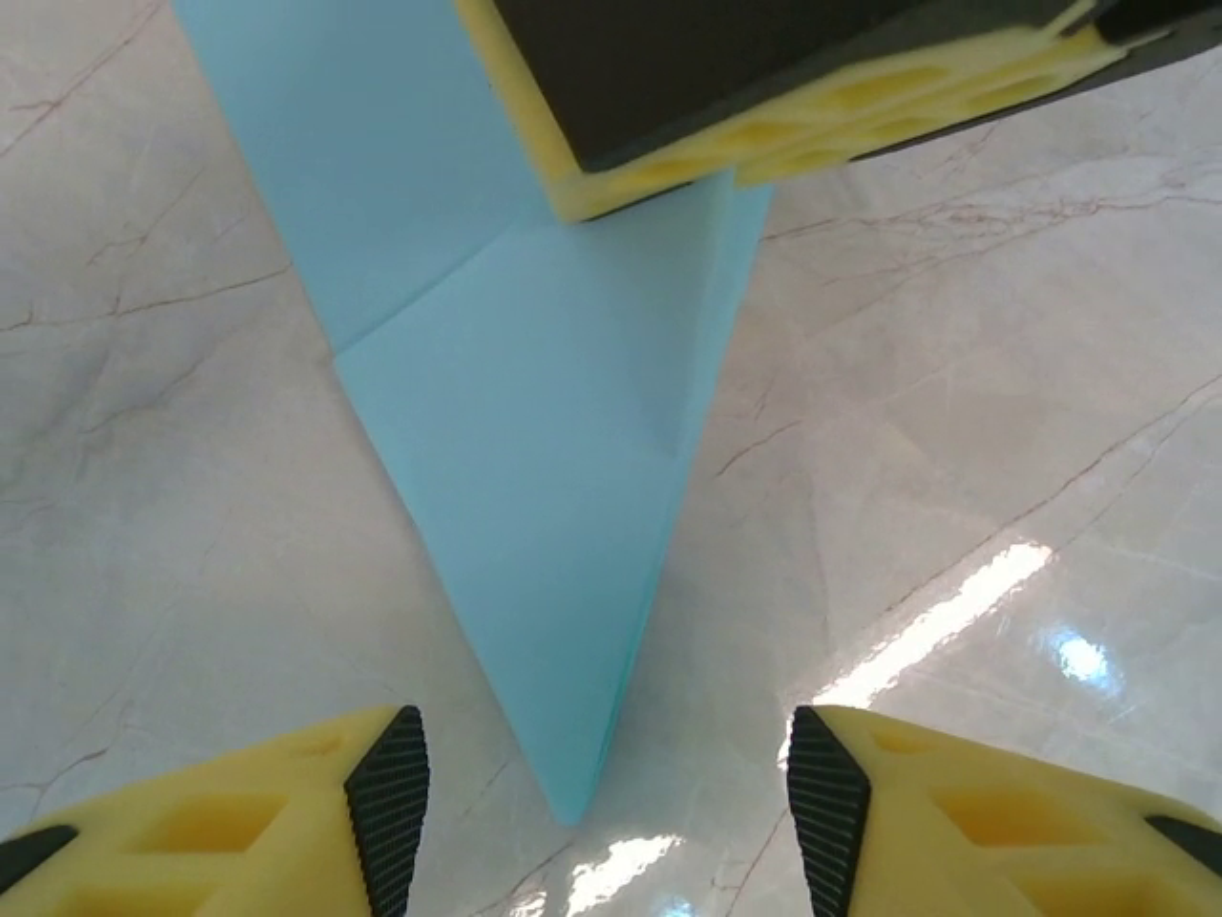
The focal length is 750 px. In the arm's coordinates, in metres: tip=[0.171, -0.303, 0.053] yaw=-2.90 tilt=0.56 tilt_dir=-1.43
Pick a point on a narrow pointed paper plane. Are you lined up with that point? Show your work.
Narrow pointed paper plane: pixel (537, 480)
Where the gripper would land: (590, 684)
Error right in the image ≈ -0.009 m
Error up in the image ≈ 0.036 m
Image right, in the arm's axes = (cos(yaw), sin(yaw)) = (cos(-2.90), sin(-2.90)) = (-0.971, -0.239)
Image up, in the arm's axes = (-sin(yaw), cos(yaw)) = (0.239, -0.971)
Move = error right × image right + error up × image up = -0.009 × (-0.971, -0.239) + 0.036 × (0.239, -0.971) = (0.017, -0.033) m
Goal = tip + move = (0.171, -0.303) + (0.017, -0.033) = (0.188, -0.336) m
Length of the move = √(0.017² + (-0.033)²) = 0.037 m
Lined up (within 0.02 m)? 0.037 ≥ 0.02, so no
